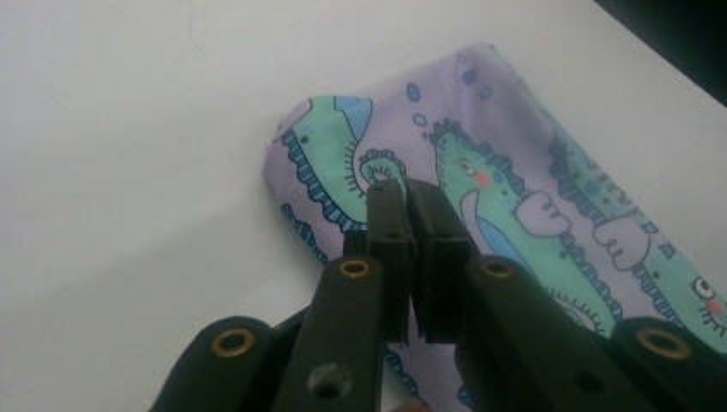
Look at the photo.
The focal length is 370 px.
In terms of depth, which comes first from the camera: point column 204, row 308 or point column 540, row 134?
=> point column 204, row 308
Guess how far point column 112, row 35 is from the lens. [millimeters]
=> 173 mm
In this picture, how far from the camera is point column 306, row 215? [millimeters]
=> 127 mm
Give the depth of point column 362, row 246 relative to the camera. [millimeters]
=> 89 mm
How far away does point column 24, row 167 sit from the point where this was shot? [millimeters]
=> 132 mm
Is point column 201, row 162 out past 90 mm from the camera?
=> yep
